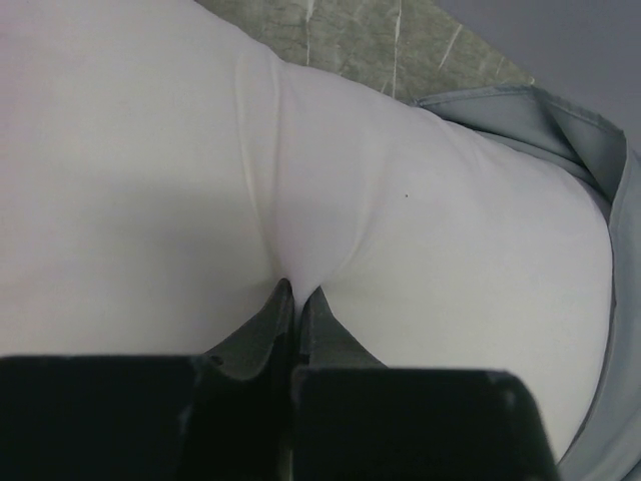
Where along the depth axis is the point at (x=290, y=46), counting from the camera? Reply in plain English. The point at (x=290, y=46) sits 33.1 cm from the camera.
distance camera the point at (x=68, y=436)
Reply in plain English. As far as I can tell, the point at (x=68, y=436) is 3.0 cm from the camera.
So how far is the point at (x=312, y=297) from the point at (x=290, y=46)? Reply in plain English. A straight line from the point at (x=312, y=297) to the point at (x=290, y=46) would be 27.8 cm long.
Tell me whether the point at (x=379, y=73) is closer to the camera than the point at (x=310, y=325). Write 1 for yes and 0 for no. 0
What is the depth value of the point at (x=312, y=297)? Reply in plain English. Measured from the camera, the point at (x=312, y=297) is 12.4 cm away.
I'm wondering how far the point at (x=310, y=325) is from the point at (x=68, y=436). Reply in plain English. The point at (x=68, y=436) and the point at (x=310, y=325) sit about 7.1 cm from each other.
what depth is the point at (x=353, y=17) at
Reply in plain English. Measured from the camera, the point at (x=353, y=17) is 36.1 cm away.
Range to the point at (x=367, y=430)? Reply in plain English. In camera coordinates, the point at (x=367, y=430) has a depth of 3.0 cm.
